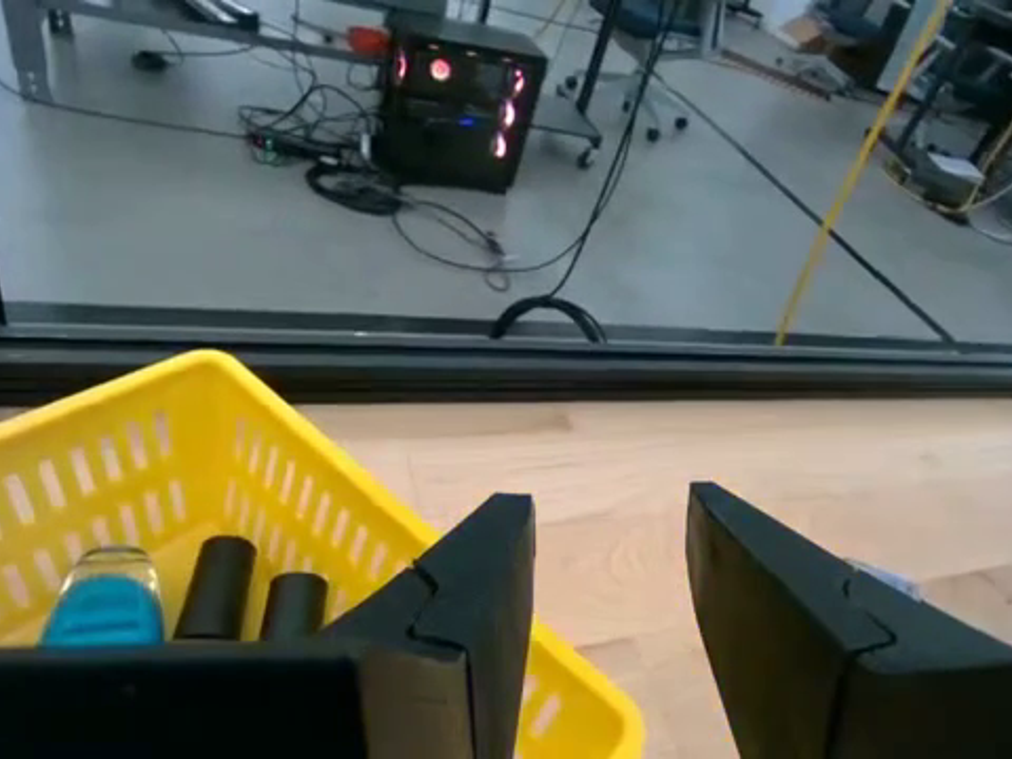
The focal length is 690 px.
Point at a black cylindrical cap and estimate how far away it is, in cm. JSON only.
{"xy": [218, 587], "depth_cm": 18.4}
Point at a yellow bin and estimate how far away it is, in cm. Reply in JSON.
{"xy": [171, 460], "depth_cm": 19.0}
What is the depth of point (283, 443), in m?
0.181
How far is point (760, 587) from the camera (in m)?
0.078
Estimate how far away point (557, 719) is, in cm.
15.4
